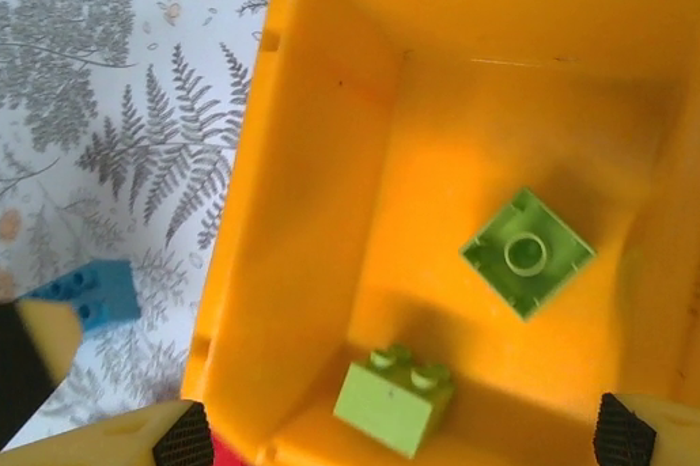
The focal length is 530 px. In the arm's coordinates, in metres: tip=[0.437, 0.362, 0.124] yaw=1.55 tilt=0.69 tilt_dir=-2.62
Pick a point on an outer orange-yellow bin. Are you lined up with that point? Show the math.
Outer orange-yellow bin: at (298, 167)
Going straight down, the gripper lands at: (516, 354)
Offset right in the image ≈ -0.052 m
Offset up in the image ≈ 0.062 m
Image right, in the arm's axes = (cos(yaw), sin(yaw)) = (cos(1.55), sin(1.55)) = (0.021, 1.000)
Image up, in the arm's axes = (-sin(yaw), cos(yaw)) = (-1.000, 0.021)
Move = offset right * image right + offset up * image up = -0.052 * (0.021, 1.000) + 0.062 * (-1.000, 0.021) = (-0.063, -0.051) m
Target = tip + move = (0.437, 0.362) + (-0.063, -0.051) = (0.374, 0.311) m
Length of the move = sqrt((-0.063)^2 + (-0.051)^2) = 0.081 m
Lined up (within 0.02 m)? 0.081 >= 0.02, so no
